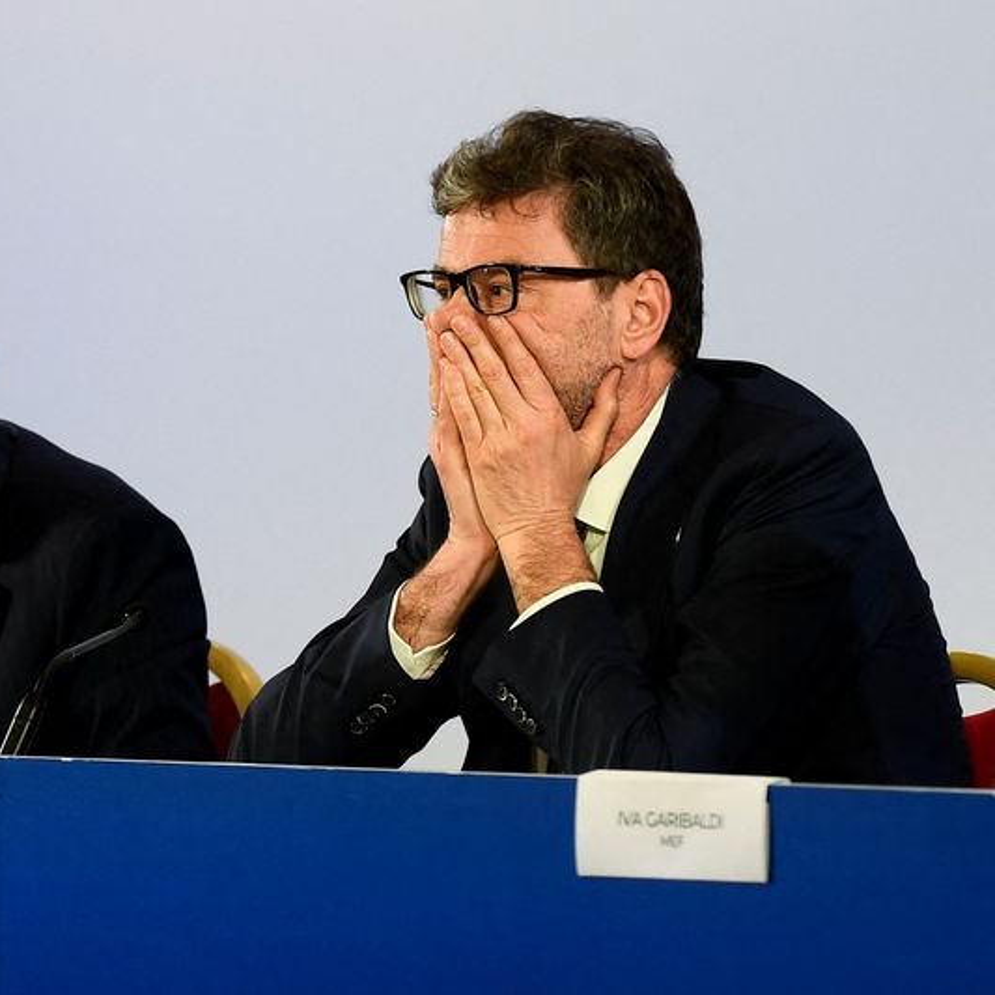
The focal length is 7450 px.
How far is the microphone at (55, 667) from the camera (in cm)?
454.0
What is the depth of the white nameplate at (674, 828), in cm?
403.8
